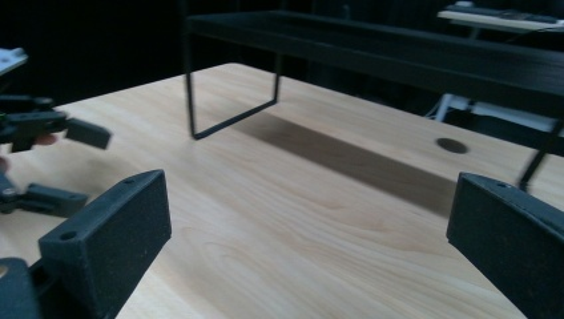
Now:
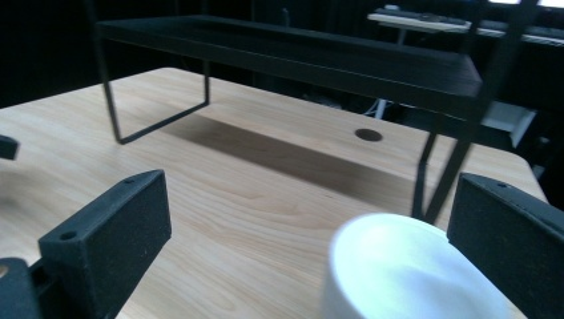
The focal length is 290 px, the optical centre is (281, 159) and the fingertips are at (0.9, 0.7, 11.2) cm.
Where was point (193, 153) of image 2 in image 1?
[267, 154]
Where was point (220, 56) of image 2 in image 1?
[315, 53]
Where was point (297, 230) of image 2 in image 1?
[386, 250]
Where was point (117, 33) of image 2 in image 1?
[205, 28]
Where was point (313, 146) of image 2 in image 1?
[392, 155]
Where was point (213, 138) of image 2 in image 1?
[285, 139]
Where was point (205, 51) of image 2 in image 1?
[300, 47]
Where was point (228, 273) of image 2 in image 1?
[316, 292]
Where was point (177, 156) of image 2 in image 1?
[251, 155]
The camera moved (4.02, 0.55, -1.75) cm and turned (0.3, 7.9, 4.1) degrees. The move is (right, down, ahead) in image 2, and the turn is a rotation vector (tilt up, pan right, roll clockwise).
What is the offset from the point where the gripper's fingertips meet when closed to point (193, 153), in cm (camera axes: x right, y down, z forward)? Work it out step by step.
In image 1: (267, 154)
Lens distortion: small
Without the rotation = (267, 154) rotated by (-0.3, -7.9, -4.1) degrees = (226, 158)
Disparity in x = 226 - 193 = 33 px
Pixels from centre = 226 - 281 = -55 px
Depth = (focal length * move right - pixels from centre * move ahead) / disparity = (290 * 4.02 - (-55) * (-1.75)) / 33 = (1165.8 - 96.25) / 33 = 1069.55 / 33 = 32.4 cm
Right of the camera = (x - centre x) * depth / focal length = (193 - 281) * 32.4 / 290 = -9.8 cm
Down from the camera = (y - centre y) * depth / focal length = (153 - 159) * 32.4 / 290 = -0.7 cm
Offset = (right, down, depth) - fingertips = (-9.8, -0.7, 32.4) - (0.9, 0.7, 11.2) = (-10.7, -1.4, 21.2) cm
Between the fingers? no
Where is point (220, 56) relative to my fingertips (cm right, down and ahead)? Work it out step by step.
In image 1: (315, 53)
Lens distortion: small
Without the rotation = (315, 53) rotated by (-0.3, -7.9, -4.1) degrees = (267, 55)
Disparity in x = 267 - 220 = 47 px
Pixels from centre = 267 - 281 = -14 px
Depth = (focal length * move right - pixels from centre * move ahead) / disparity = (290 * 4.02 - (-14) * (-1.75)) / 47 = (1165.8 - 24.5) / 47 = 1141.3 / 47 = 24.3 cm
Right of the camera = (x - centre x) * depth / focal length = (220 - 281) * 24.3 / 290 = -5.1 cm
Down from the camera = (y - centre y) * depth / focal length = (56 - 159) * 24.3 / 290 = -8.6 cm
Offset = (right, down, depth) - fingertips = (-5.1, -8.6, 24.3) - (0.9, 0.7, 11.2) = (-6.0, -9.3, 13.1) cm
Between the fingers? no
